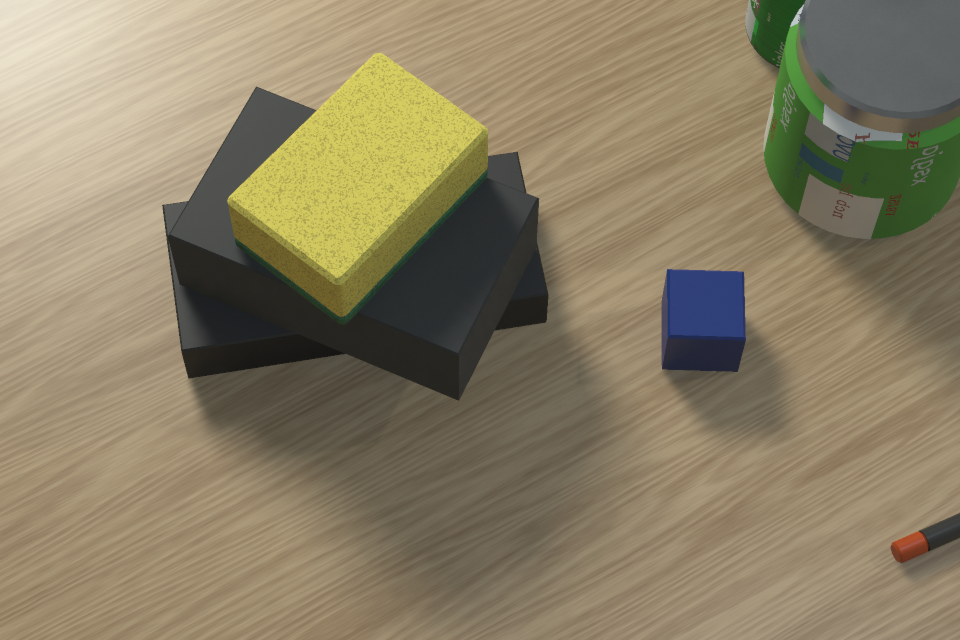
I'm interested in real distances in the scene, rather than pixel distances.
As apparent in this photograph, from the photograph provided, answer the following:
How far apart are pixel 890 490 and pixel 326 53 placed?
12.84 inches

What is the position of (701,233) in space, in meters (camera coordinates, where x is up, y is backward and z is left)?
(0.038, -0.991, -0.098)

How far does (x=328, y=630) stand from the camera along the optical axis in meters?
0.907

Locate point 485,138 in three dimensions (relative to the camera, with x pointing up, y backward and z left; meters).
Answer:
(0.072, -0.889, -0.002)

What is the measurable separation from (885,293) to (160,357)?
31.7 cm

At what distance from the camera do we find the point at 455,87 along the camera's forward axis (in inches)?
40.32

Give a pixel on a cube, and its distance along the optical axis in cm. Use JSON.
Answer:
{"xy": [703, 320], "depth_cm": 93.5}

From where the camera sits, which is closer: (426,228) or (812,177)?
(426,228)

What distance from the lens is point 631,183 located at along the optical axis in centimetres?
100.2

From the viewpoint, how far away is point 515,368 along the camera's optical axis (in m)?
0.960

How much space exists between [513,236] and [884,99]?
160 mm

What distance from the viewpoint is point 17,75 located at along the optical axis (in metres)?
1.026

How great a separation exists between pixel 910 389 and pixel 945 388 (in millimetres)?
15

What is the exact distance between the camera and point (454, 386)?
0.911 meters

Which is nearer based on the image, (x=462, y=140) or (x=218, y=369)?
(x=462, y=140)

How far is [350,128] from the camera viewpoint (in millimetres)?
887

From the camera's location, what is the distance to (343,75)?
102.7 centimetres

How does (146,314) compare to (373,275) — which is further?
(146,314)
